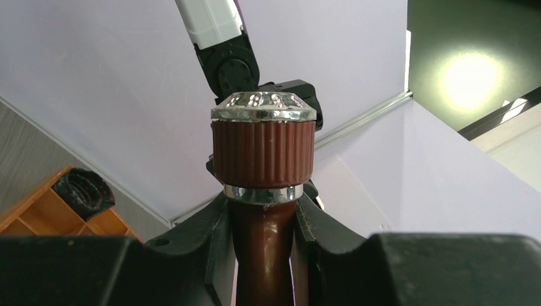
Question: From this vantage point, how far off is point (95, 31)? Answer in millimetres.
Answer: 573 mm

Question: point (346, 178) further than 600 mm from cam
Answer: yes

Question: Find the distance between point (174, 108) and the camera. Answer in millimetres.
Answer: 738 mm

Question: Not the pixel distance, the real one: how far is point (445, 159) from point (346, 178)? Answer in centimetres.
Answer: 29.0 cm

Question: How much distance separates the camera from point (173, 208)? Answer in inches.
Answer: 38.0 in

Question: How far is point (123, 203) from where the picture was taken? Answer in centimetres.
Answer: 70.8 cm

